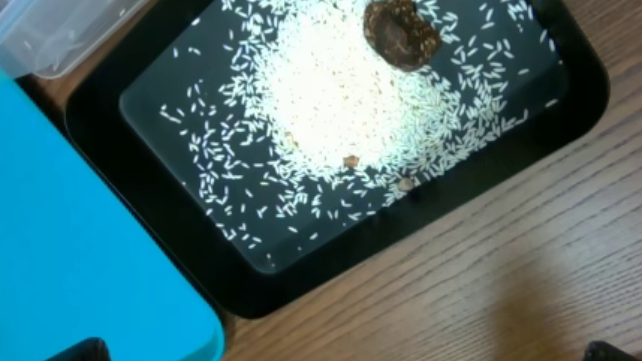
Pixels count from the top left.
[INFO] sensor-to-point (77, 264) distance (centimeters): 41
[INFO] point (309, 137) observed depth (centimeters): 31
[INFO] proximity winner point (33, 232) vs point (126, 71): point (126, 71)
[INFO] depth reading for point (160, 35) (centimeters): 30
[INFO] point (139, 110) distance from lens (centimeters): 34
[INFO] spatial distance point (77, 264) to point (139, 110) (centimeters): 16
